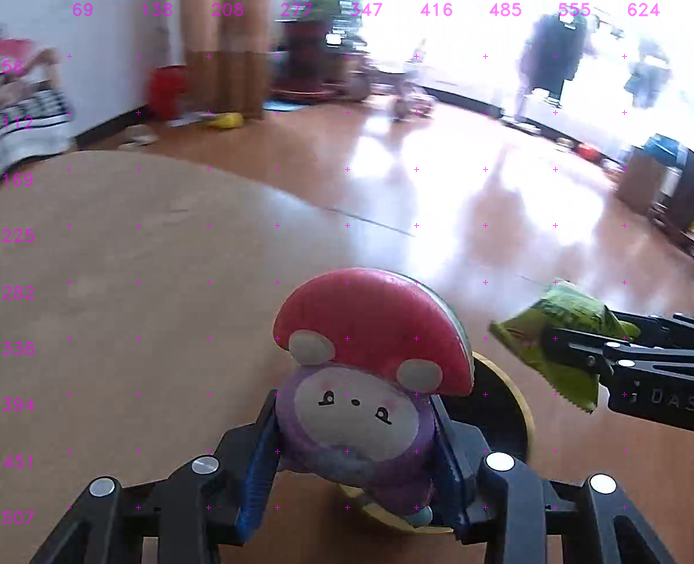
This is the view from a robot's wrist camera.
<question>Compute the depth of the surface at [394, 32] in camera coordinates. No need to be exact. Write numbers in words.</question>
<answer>Two thousand four hundred forty-six millimetres</answer>
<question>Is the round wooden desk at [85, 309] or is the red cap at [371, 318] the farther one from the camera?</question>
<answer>The round wooden desk</answer>
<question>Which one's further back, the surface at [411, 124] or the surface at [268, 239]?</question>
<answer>The surface at [411, 124]</answer>
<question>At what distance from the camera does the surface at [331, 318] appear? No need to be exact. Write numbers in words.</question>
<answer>Ninety-two millimetres</answer>
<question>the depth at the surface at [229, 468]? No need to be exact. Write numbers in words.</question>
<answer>Seventy-two millimetres</answer>
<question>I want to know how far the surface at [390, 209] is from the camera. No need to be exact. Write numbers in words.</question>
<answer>One thousand one hundred ninety-seven millimetres</answer>
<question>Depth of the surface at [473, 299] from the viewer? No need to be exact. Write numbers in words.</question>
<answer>Eight hundred ninety-nine millimetres</answer>
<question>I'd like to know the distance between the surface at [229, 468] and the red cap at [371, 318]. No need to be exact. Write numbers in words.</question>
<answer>Fifty-one millimetres</answer>
